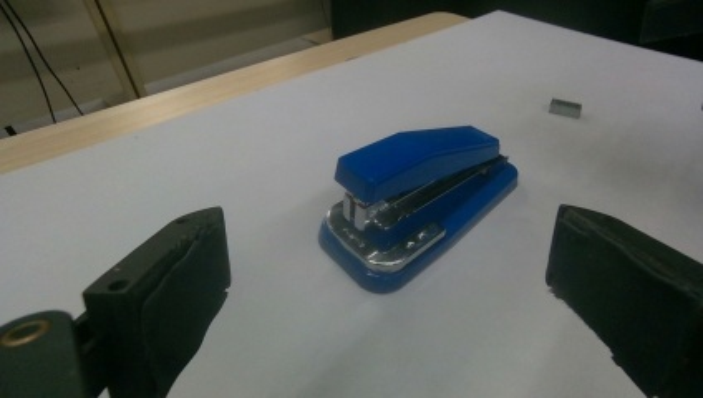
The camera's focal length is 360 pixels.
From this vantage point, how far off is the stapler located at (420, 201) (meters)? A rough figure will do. 0.19
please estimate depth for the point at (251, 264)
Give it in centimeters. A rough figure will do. 19
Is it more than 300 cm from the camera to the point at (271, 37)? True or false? False
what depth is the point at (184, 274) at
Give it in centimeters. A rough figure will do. 7
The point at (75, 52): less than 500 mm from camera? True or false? False
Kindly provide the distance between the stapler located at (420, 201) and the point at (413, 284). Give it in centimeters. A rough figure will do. 4
